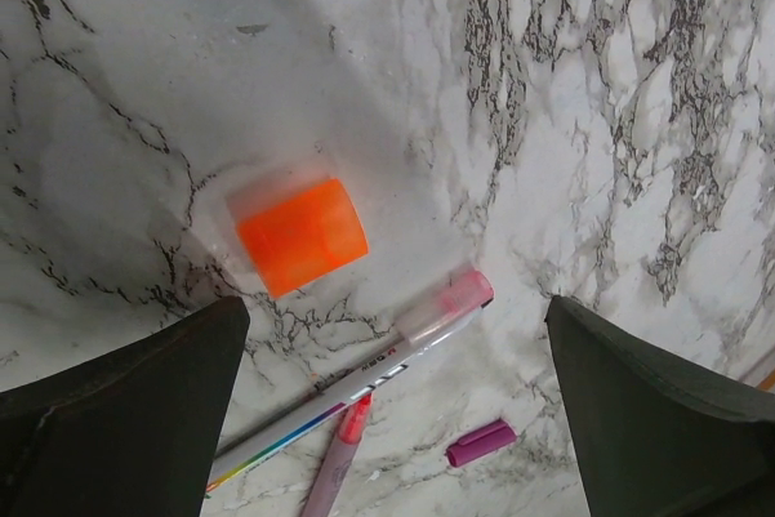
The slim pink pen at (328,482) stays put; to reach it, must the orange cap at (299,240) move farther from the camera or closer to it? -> farther
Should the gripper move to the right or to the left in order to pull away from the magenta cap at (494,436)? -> left
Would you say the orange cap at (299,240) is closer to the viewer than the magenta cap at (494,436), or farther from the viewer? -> closer
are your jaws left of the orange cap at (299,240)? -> no
